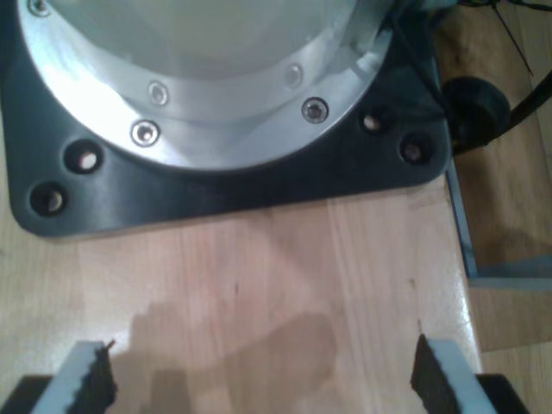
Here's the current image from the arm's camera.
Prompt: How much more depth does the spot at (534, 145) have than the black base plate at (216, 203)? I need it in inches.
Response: around 32.1 inches

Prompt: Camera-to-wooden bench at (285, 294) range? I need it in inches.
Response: around 6.9 inches

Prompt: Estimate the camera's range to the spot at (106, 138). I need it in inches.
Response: around 6.3 inches

